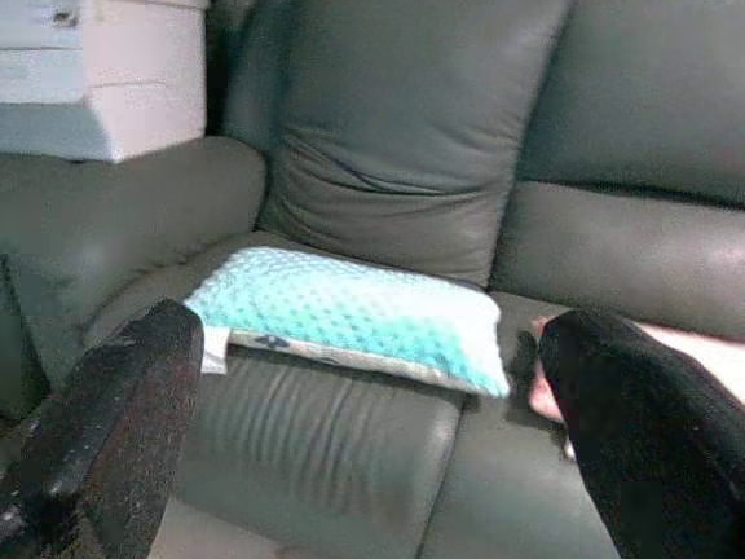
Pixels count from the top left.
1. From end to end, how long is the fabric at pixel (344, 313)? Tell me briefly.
Roughly 0.419 m.
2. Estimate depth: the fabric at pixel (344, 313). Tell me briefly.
That's 0.716 m.
